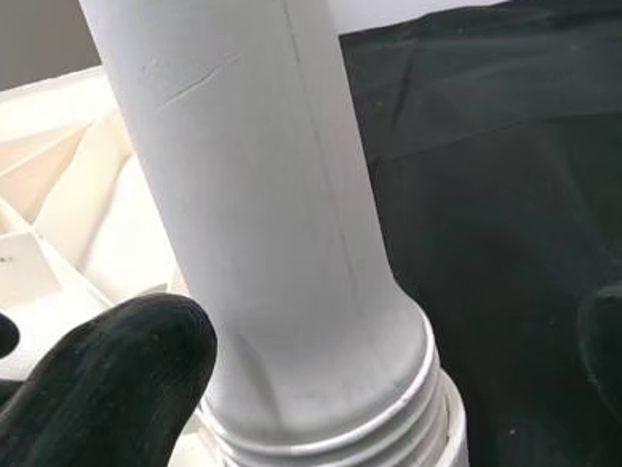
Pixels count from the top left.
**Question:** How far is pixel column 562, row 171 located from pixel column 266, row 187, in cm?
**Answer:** Close to 25 cm.

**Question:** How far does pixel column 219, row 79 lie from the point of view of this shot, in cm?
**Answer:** Pixel column 219, row 79 sits about 9 cm away.

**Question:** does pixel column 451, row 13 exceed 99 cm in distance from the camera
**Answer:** no

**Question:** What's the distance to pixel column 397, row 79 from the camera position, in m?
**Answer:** I'd say 0.47 m.

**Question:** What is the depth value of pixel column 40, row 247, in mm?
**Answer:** Its depth is about 274 mm.

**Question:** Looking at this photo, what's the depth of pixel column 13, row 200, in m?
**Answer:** It's 0.32 m away.

